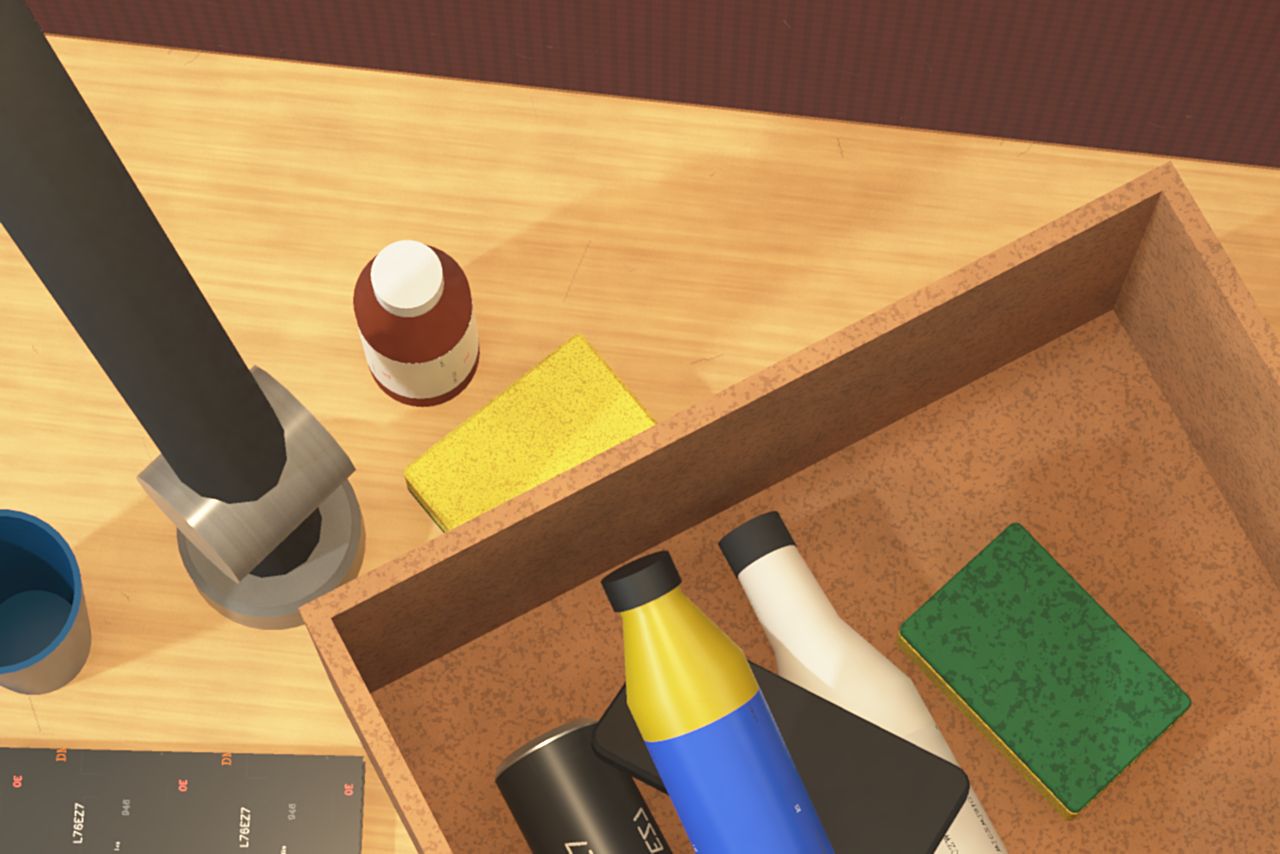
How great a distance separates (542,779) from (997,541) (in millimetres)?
227

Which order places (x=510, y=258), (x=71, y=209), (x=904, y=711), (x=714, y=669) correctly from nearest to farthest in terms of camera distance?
(x=71, y=209)
(x=714, y=669)
(x=904, y=711)
(x=510, y=258)

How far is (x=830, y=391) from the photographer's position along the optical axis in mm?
1537

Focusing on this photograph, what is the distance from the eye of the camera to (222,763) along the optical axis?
1.603m

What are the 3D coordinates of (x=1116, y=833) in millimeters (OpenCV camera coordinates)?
(208, 177, 1605)

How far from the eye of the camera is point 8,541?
1574 mm

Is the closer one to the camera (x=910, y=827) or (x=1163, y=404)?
(x=910, y=827)

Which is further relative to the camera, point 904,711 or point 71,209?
point 904,711

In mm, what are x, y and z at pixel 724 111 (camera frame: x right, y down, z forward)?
(39, -145, 1696)

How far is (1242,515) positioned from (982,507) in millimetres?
115

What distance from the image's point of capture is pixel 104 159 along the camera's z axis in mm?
1269

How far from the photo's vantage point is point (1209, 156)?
2.191 m

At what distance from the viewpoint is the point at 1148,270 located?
5.191 feet

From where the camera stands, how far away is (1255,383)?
1.514m

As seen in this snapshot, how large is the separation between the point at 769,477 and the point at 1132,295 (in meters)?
0.179

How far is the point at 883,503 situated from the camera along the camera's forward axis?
1.644 metres

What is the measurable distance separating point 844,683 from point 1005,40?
0.595 metres
